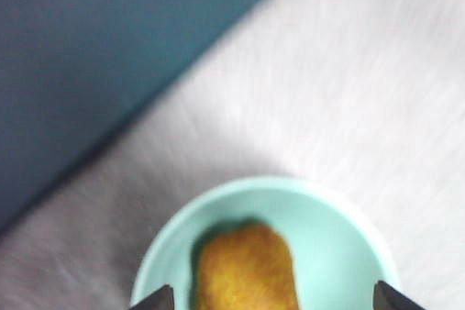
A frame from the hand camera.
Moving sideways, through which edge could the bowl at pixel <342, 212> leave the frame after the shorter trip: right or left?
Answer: Right
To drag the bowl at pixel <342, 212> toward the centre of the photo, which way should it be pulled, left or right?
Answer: Left
